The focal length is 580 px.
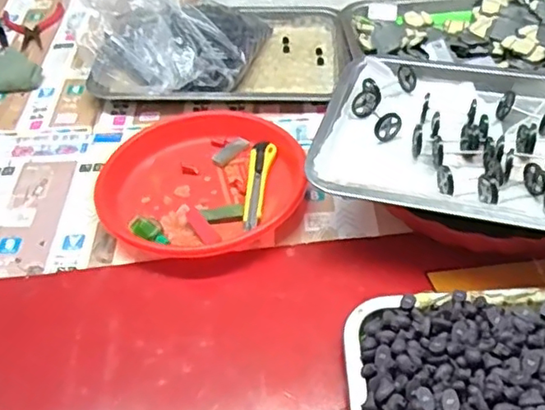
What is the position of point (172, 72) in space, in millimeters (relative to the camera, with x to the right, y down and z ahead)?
(-109, -143, 644)

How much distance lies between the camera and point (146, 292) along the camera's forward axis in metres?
0.49

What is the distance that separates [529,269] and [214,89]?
0.39m

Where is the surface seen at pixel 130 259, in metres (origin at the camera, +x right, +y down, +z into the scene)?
(-0.127, 0.050, 0.527)

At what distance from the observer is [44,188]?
61.3 centimetres

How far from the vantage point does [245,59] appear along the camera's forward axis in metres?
0.70

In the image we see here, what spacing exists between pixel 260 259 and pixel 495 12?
19.60 inches

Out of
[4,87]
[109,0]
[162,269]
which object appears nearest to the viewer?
[162,269]

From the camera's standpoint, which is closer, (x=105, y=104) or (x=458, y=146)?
(x=458, y=146)

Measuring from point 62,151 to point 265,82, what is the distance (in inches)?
9.79

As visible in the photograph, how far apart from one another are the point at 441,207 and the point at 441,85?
0.17 m

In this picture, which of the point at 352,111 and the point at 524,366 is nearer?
the point at 524,366

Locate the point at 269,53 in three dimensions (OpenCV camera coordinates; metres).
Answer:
(-0.004, -0.194, 0.758)

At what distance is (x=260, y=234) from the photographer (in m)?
0.52

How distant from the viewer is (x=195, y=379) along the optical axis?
0.44 metres

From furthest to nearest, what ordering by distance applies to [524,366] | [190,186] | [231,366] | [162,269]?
[190,186]
[162,269]
[231,366]
[524,366]

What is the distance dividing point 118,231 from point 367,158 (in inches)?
9.37

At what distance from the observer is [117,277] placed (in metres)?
0.51

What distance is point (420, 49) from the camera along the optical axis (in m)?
0.69

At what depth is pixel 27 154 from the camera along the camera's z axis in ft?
2.15

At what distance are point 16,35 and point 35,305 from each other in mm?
497

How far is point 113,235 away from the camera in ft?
1.79

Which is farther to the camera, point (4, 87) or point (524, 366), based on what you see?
point (4, 87)
